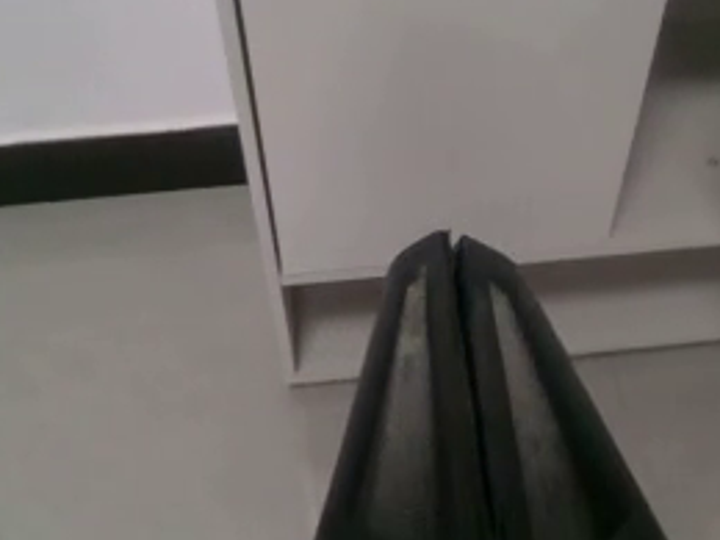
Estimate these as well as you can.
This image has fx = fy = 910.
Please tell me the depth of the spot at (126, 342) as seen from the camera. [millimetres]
670 millimetres
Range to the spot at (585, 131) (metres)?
0.490 metres
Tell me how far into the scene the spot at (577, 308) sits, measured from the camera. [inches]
26.0 inches
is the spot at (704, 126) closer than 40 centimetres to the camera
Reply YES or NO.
NO
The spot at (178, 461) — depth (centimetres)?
60.4 centimetres
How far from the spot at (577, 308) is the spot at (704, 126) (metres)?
0.154 metres
